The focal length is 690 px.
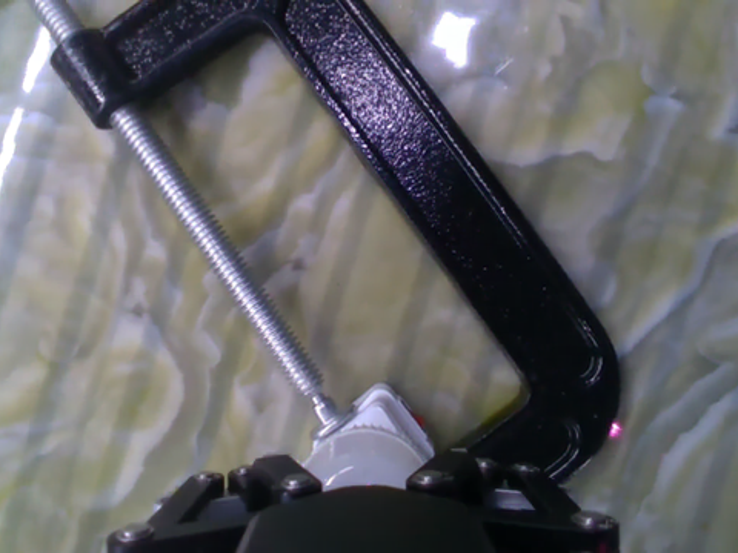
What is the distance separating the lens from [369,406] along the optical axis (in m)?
0.302

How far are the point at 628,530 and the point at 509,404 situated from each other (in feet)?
0.268

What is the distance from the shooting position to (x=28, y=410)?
1.123 ft

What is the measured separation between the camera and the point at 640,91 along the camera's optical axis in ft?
1.075

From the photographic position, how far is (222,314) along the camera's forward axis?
0.338m

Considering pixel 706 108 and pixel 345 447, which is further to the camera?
pixel 706 108

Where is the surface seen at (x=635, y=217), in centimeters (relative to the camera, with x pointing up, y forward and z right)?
(2.8, 32.8, 12.6)

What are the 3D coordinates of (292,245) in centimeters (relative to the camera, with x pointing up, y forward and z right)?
(1.5, 33.7, -3.7)

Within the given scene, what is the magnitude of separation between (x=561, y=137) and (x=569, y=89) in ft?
0.075

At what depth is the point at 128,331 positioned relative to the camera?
34.0 cm

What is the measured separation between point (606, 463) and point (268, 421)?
163mm

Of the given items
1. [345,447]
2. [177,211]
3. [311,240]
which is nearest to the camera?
[345,447]

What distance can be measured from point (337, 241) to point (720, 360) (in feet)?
0.622

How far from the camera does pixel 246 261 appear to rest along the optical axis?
1.108 feet

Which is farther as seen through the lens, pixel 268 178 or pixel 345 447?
pixel 268 178

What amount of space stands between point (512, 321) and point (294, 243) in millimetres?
110

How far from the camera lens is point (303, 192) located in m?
0.336

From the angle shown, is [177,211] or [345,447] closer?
[345,447]

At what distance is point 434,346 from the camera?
33.4cm

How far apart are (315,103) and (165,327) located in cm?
13.1

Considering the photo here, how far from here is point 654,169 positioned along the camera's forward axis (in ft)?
1.074

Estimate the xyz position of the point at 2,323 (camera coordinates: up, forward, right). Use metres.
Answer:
(-0.023, 0.343, -0.179)

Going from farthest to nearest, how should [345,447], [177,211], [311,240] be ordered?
[311,240]
[177,211]
[345,447]
